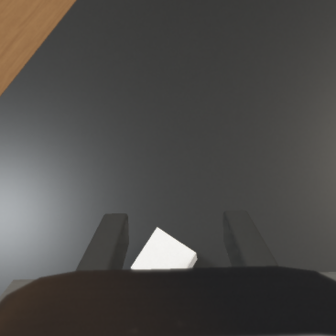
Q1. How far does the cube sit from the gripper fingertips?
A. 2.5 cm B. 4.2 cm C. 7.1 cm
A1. B

